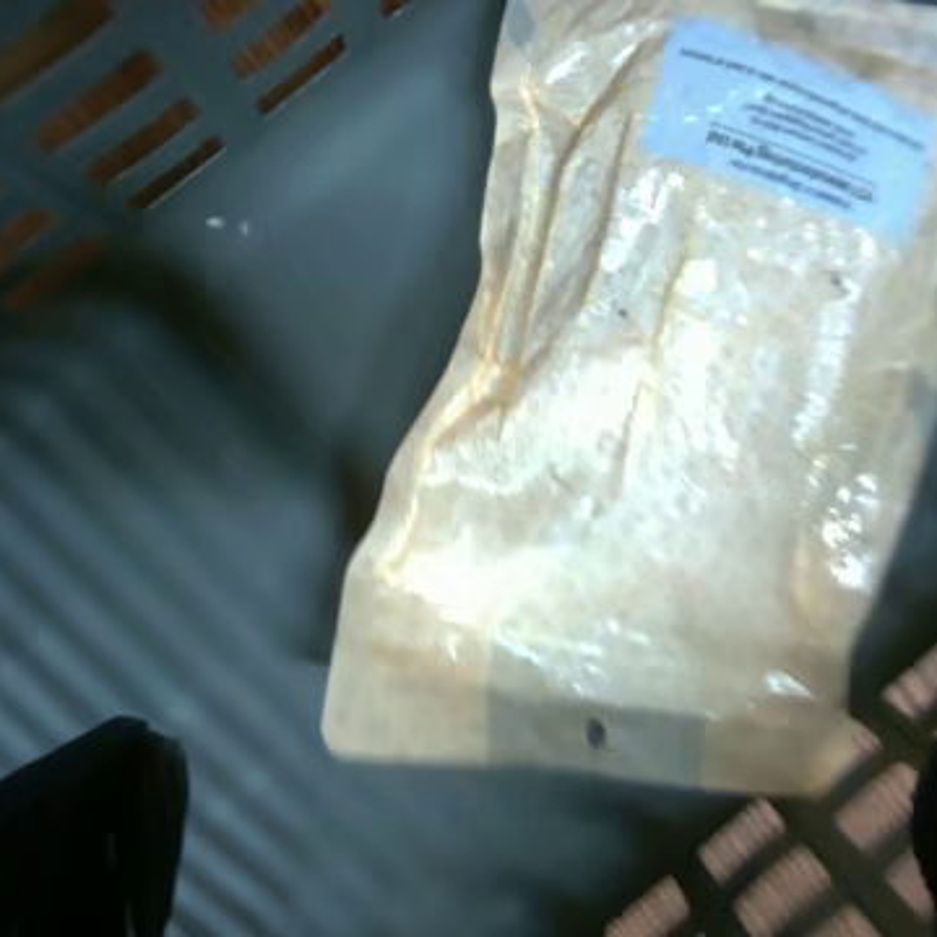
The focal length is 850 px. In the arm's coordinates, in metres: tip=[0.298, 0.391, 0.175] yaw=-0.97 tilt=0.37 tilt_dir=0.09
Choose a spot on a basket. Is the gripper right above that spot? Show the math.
Basket: at (55, 196)
Where the gripper would land: (444, 537)
Gap right in the image: about -0.077 m
Gap up in the image: about 0.077 m
Image right, in the arm's axes = (cos(yaw), sin(yaw)) = (cos(-0.97), sin(-0.97)) = (0.565, -0.825)
Image up, in the arm's axes = (-sin(yaw), cos(yaw)) = (0.825, 0.565)
Move = gap right * image right + gap up * image up = -0.077 * (0.565, -0.825) + 0.077 * (0.825, 0.565) = (0.020, 0.107) m
Target = tip + move = (0.298, 0.391) + (0.020, 0.107) = (0.318, 0.498) m
Length of the move = sqrt(0.020^2 + 0.107^2) = 0.109 m
Lined up (within 0.02 m)? 0.109 >= 0.02, so no
